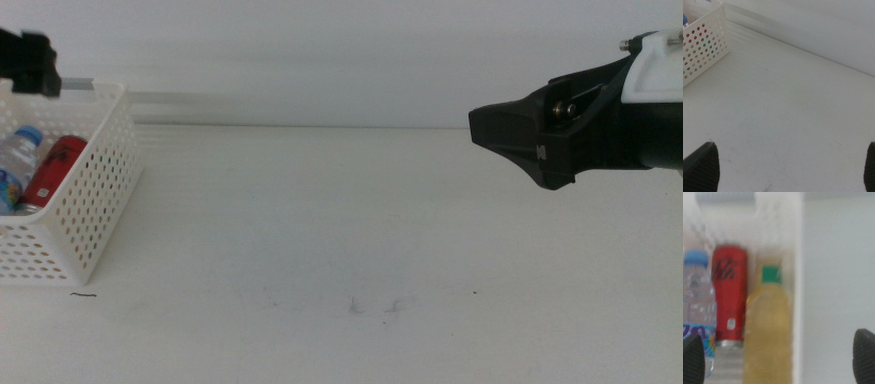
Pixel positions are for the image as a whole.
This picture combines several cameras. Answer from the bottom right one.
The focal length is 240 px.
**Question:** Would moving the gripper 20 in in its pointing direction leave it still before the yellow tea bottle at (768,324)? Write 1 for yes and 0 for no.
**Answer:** 0

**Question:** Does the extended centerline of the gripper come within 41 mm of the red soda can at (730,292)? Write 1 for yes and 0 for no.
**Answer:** 0

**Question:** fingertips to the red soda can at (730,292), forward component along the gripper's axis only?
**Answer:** 21.1 cm.

